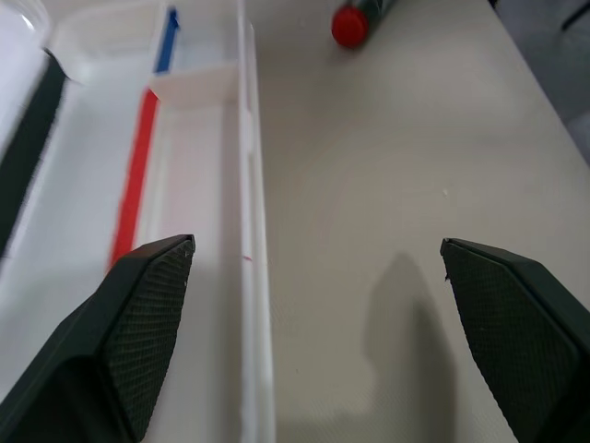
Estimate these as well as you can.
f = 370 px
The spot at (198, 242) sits 4.7in from the camera.
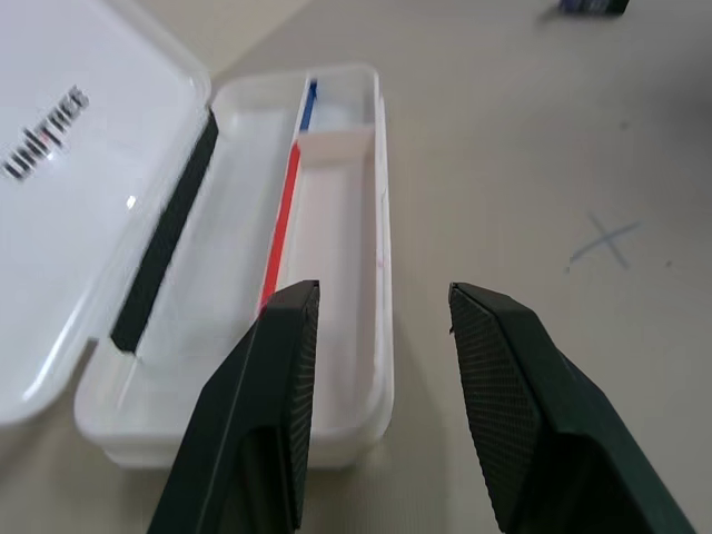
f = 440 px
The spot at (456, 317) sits 4.1in from the camera.
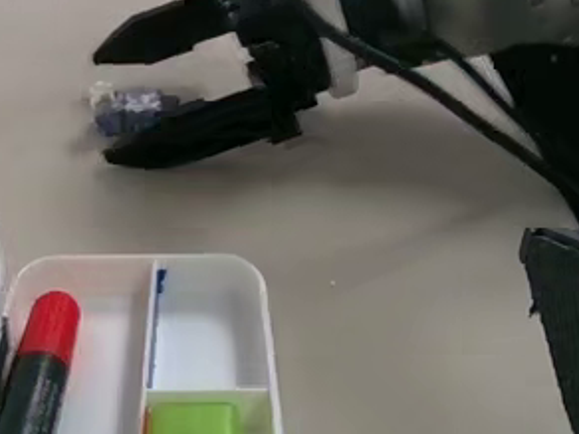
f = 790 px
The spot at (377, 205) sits 12.8in from the camera.
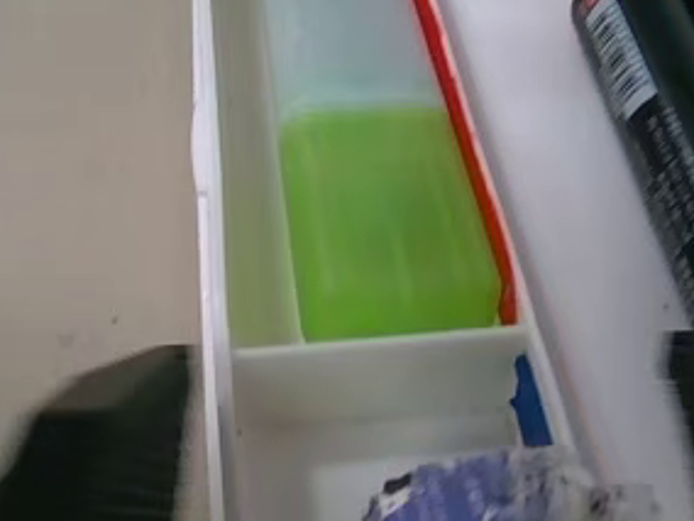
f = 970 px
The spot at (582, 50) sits 7.2in from the camera.
